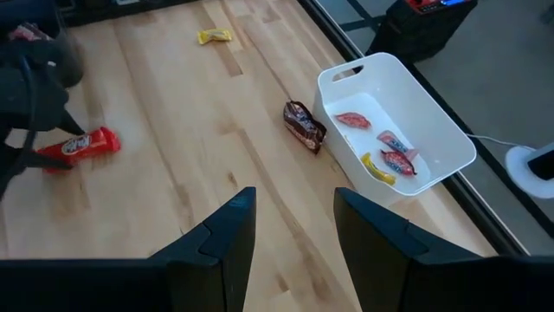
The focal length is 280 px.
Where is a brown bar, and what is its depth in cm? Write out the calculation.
Location: (303, 126)
Edges: (294, 135), (312, 117)
Span in pixels = √((312 - 294)² + (135 - 117)²) = 25 px
Physical span ≈ 3.7 cm
Distance from the camera = focal length · physical span / span in pixels = 280 · 3.7 / 25 = 41.4 cm
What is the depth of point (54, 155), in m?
0.347
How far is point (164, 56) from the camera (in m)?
0.460
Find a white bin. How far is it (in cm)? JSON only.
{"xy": [402, 130], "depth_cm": 43.7}
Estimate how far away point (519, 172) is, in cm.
143.6
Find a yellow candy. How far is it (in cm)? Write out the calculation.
Location: (215, 35)
Edges: (198, 38), (230, 33)
Span in pixels = √((230 - 198)² + (38 - 33)²) = 32 px
Physical span ≈ 5.7 cm
Distance from the camera = focal length · physical span / span in pixels = 280 · 5.7 / 32 = 49.9 cm
